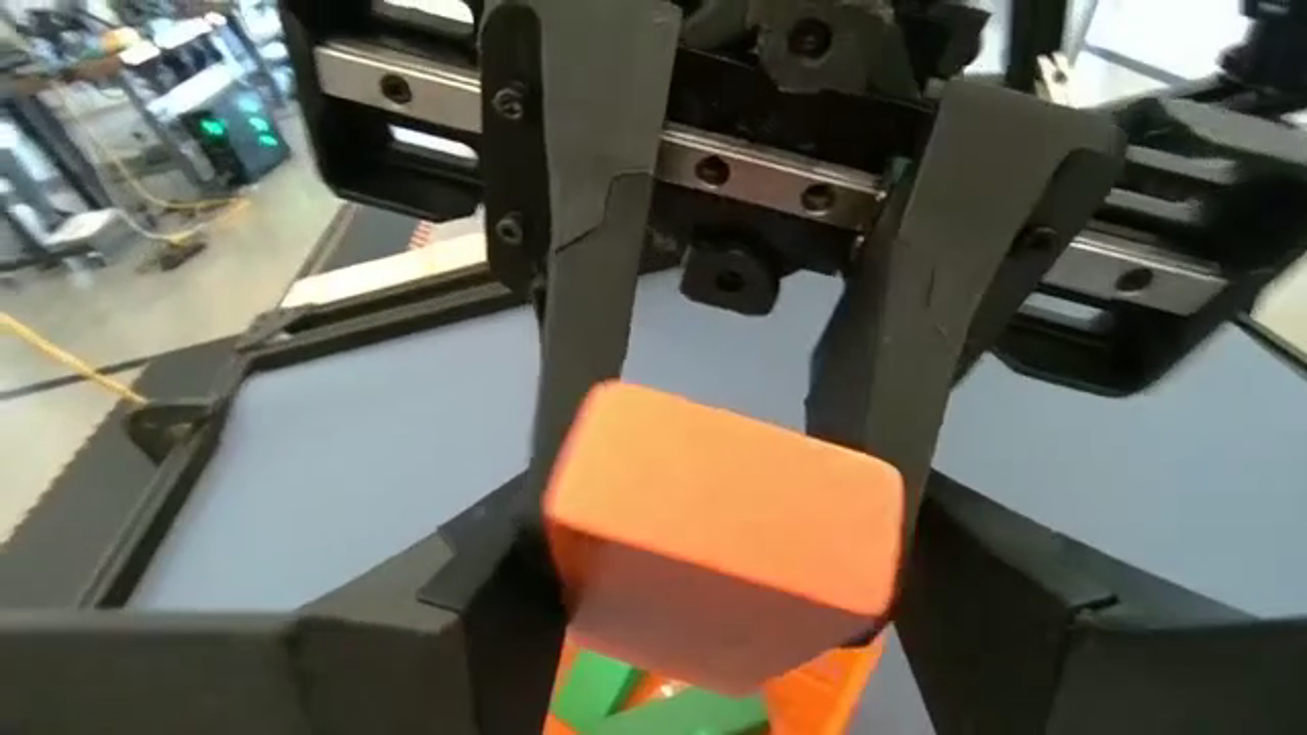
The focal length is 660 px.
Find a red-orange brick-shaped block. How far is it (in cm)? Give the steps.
Position in the image: (723, 521)
Edges: (547, 498), (889, 601)
Apparent size = sqrt((889 - 547)^2 + (601 - 498)^2) = 357 px
Physical size: about 3.4 cm
Distance from the camera = focal length * physical size / apparent size = 660 * 3.4 / 357 = 6.3 cm
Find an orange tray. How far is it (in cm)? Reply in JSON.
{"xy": [813, 695], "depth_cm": 28.3}
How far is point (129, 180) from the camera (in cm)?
365.3
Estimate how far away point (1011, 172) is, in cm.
9.3
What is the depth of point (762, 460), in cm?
6.5
